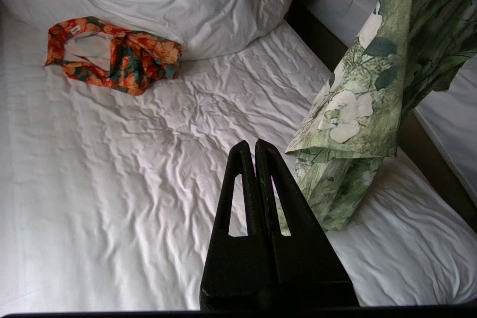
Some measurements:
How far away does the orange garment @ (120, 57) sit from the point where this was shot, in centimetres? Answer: The orange garment @ (120, 57) sits about 90.7 cm away.
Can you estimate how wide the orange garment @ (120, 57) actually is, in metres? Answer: Maybe 0.207 m.
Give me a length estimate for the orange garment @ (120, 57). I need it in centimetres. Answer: My estimate is 45.9 cm.
